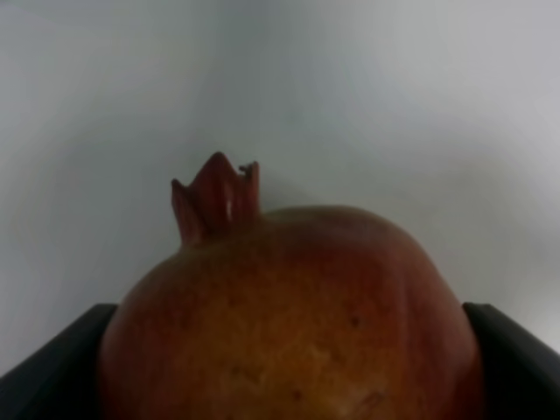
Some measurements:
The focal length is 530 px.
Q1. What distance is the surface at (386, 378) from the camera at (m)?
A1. 0.075 m

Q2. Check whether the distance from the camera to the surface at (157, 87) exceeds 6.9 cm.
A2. yes

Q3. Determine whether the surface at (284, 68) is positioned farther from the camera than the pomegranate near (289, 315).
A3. yes

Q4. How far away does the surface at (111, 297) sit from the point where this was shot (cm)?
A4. 13.0 cm

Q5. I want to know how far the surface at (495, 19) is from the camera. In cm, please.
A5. 12.5 cm

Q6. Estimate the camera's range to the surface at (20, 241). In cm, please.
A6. 13.2 cm

